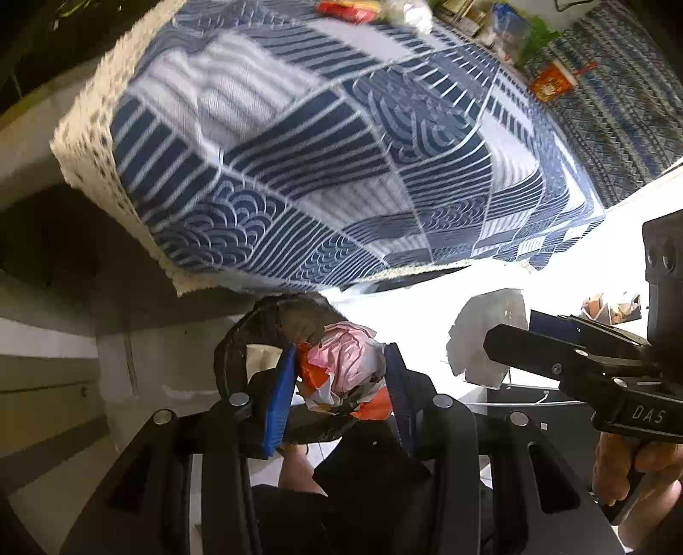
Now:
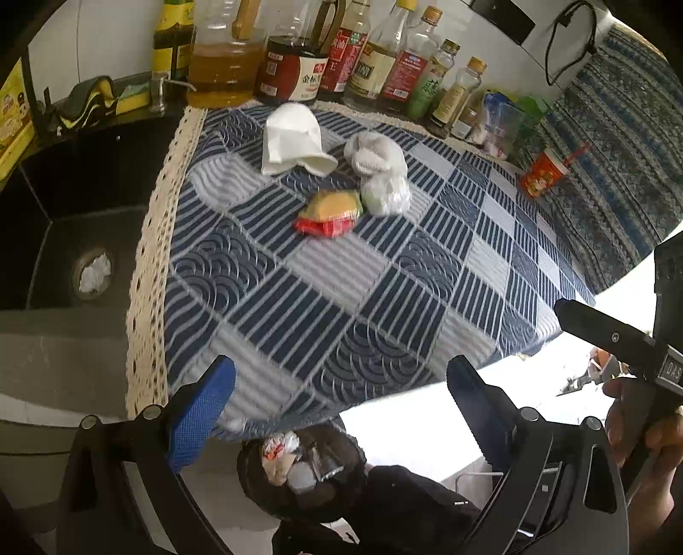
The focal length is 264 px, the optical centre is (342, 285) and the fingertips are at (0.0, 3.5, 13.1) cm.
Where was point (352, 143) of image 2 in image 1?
out of view
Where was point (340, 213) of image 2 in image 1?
[363, 5]
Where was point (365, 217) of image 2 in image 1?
[386, 26]
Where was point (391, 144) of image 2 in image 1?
out of view
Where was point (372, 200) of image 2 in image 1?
[395, 10]
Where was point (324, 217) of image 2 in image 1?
[348, 2]
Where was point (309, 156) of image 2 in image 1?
out of view
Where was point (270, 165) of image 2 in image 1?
out of view
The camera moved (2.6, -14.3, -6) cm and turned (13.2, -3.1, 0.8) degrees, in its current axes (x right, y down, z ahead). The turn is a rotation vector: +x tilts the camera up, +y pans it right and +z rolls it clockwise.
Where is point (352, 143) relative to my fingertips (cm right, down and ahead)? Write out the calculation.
In image 1: out of view, so can't triangulate
Depth by eye ≈ 29.5 cm
Right of the camera ≈ 1.2 cm
Down from the camera ≈ -17.6 cm
From the fingertips = (right, down, depth) − fingertips = (1.2, -17.6, 29.5) − (0.0, 3.5, 13.1) = (1.2, -21.1, 16.4) cm
Is that point where the fingertips would close? no
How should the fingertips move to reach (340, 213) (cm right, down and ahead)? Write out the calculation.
In image 1: (363, 5)
Lens distortion: too large to triangulate
Depth by eye ≈ 24.1 cm
Right of the camera ≈ -0.3 cm
Down from the camera ≈ -6.8 cm
From the fingertips = (right, down, depth) − fingertips = (-0.3, -6.8, 24.1) − (0.0, 3.5, 13.1) = (-0.3, -10.3, 11.0) cm
Is that point where the fingertips would close? no
